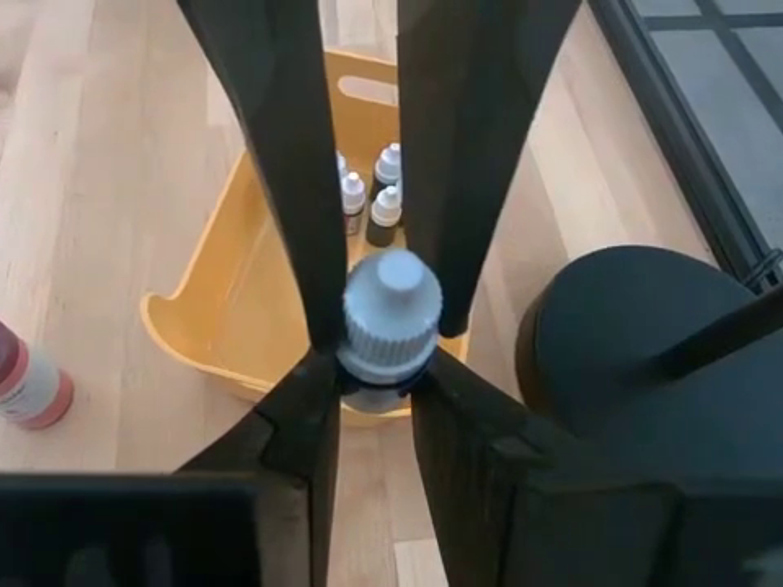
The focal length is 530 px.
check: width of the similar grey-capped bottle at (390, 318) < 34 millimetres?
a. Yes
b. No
a.
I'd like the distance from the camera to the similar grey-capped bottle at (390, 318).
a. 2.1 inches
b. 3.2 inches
b.
